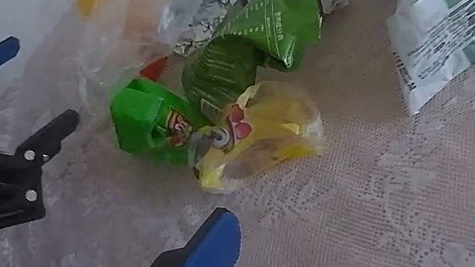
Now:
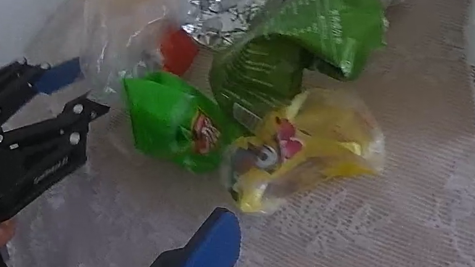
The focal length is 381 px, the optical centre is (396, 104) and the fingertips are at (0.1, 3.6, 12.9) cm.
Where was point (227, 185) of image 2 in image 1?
[192, 165]
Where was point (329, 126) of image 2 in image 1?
[280, 115]
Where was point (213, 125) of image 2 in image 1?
[185, 121]
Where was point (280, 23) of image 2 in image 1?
[235, 26]
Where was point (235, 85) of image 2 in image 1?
[202, 83]
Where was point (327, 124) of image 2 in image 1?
[277, 113]
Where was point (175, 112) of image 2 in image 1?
[151, 112]
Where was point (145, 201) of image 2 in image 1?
[129, 193]
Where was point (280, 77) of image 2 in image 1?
[238, 74]
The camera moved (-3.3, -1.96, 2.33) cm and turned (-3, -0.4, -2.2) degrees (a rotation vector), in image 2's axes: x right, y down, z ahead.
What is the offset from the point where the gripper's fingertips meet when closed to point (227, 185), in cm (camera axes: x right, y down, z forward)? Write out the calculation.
Same point in image 1: (192, 165)
Lens distortion: large, but it mostly cancels out here
Corrected for the turn = (192, 165) rotated by (3, 0.4, 2.2) degrees = (195, 137)
Disparity in y = 137 - 185 = -48 px
Pixels from centre = 137 - 104 = 33 px
Depth = (focal length × move down - pixels from centre × move ahead) / disparity = (381 × (-1.96) - 33 × 2.33) / (-48) = (-746.76 - 76.89) / (-48) = -823.65 / (-48) = 17.2 cm
Right of the camera ≈ -8.3 cm
Down from the camera ≈ 4.0 cm
From the fingertips = (right, down, depth) - fingertips = (-8.3, 4.0, 17.2) - (0.1, 3.6, 12.9) = (-8.4, 0.4, 4.3) cm
Would the fingertips close on that exact spot? no
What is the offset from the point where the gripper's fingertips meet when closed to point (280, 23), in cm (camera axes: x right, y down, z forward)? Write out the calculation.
Same point in image 1: (235, 26)
Lens distortion: too large to triangulate
Depth by eye ≈ 17.5 cm
Right of the camera ≈ -5.6 cm
Down from the camera ≈ -3.9 cm
From the fingertips = (right, down, depth) - fingertips = (-5.6, -3.9, 17.5) - (0.1, 3.6, 12.9) = (-5.7, -7.5, 4.6) cm
Would the fingertips close on that exact spot? no
